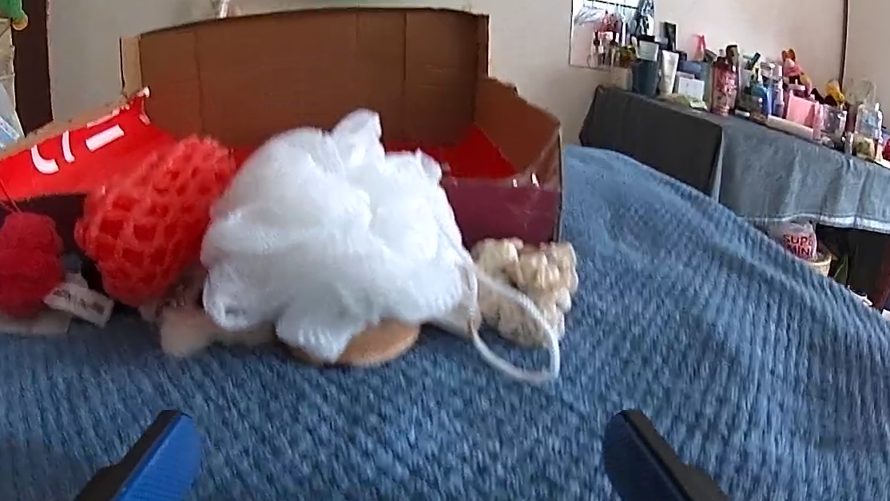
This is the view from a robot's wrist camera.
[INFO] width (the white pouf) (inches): 3.3
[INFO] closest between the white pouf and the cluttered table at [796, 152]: white pouf
